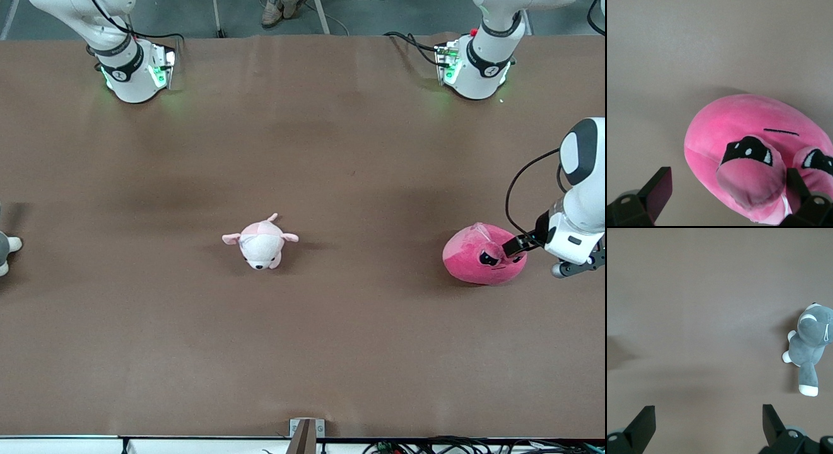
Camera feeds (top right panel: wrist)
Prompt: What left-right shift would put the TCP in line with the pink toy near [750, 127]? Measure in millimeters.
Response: 19mm right or so.

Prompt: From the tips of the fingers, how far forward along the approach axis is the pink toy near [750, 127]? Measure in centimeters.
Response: About 3.4cm.

